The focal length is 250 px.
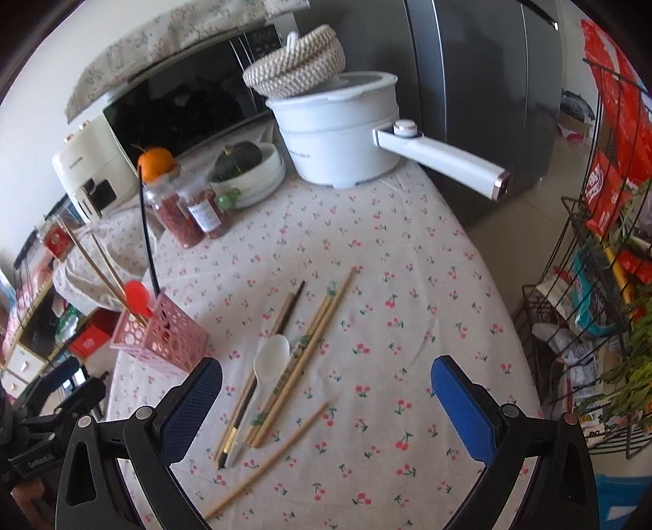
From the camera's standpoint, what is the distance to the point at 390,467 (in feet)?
0.574

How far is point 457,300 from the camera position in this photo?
258mm

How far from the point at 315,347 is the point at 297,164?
337 millimetres

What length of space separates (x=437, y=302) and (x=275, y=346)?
18.4 cm

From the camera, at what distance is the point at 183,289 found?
37.1cm

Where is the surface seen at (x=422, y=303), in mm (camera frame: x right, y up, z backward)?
(106, -19, -268)

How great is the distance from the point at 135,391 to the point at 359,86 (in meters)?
0.562

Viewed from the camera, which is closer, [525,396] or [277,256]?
[525,396]

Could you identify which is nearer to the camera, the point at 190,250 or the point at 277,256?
the point at 277,256

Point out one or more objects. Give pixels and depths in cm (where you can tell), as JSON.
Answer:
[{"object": "loose utensils", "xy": [294, 358], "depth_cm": 25.8}, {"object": "wire rack", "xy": [603, 285]}, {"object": "basket", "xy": [159, 338], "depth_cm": 22.2}]

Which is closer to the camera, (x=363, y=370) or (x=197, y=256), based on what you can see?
(x=363, y=370)

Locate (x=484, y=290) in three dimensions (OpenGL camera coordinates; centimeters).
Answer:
(18.3, -0.4, -25.3)

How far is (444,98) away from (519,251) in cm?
53.2

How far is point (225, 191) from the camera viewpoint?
1.315 feet

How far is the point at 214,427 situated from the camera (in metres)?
0.231

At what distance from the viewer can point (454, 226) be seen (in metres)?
0.322

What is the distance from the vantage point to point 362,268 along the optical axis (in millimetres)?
316

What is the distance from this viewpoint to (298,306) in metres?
0.305
